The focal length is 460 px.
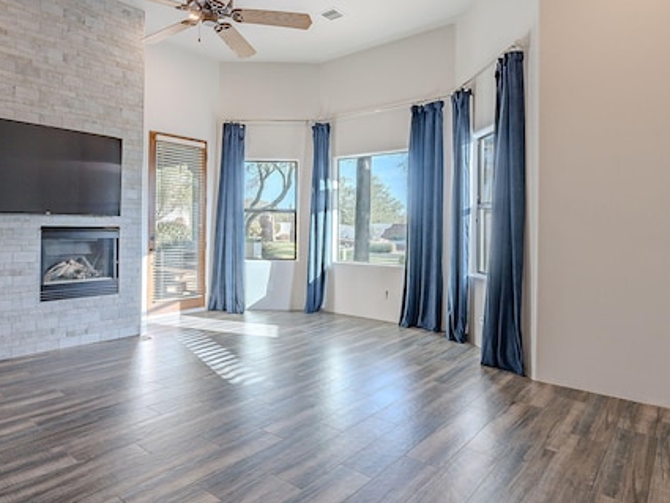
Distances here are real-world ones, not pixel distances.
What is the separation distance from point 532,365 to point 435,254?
5.80ft

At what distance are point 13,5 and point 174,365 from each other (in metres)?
3.56

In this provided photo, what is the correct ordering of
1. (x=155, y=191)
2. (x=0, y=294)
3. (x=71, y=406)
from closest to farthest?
(x=71, y=406)
(x=0, y=294)
(x=155, y=191)

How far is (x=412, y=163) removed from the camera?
221 inches

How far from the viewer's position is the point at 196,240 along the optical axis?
6225 millimetres

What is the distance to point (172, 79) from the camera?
575 cm

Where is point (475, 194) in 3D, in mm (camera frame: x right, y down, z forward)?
(1508, -632, 5111)

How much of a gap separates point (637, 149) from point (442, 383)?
2266 mm

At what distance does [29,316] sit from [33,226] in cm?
84

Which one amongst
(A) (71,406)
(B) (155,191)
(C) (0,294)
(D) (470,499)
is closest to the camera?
(D) (470,499)

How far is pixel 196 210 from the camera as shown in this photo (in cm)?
620

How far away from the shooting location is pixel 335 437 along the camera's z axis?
2.79 metres

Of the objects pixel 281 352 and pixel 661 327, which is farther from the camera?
pixel 281 352

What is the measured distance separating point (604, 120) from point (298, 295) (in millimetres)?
4284

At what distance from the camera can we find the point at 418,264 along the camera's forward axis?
565 centimetres

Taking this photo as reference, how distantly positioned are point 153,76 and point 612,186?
5088 mm

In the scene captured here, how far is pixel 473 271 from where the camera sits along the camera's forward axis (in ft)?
16.9

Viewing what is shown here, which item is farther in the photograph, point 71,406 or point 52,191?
point 52,191

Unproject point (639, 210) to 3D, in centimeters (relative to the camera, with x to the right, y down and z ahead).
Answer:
(218, -31, 351)

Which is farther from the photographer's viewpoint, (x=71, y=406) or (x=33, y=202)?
(x=33, y=202)

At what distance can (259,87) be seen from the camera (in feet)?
21.0

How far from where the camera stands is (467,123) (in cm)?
503

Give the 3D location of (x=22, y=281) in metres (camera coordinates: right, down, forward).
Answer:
(-2.89, 0.28, 4.02)
